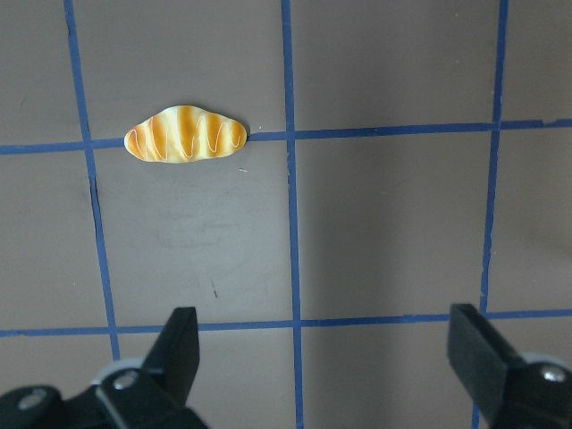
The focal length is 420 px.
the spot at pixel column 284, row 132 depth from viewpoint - 49 cm
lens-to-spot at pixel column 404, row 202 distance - 51 cm
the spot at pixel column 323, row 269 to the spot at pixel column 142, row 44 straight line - 34 cm
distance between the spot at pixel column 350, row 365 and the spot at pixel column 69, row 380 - 38 cm
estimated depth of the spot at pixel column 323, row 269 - 53 cm
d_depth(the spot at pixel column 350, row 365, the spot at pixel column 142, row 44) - 9 cm
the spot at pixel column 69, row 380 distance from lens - 57 cm
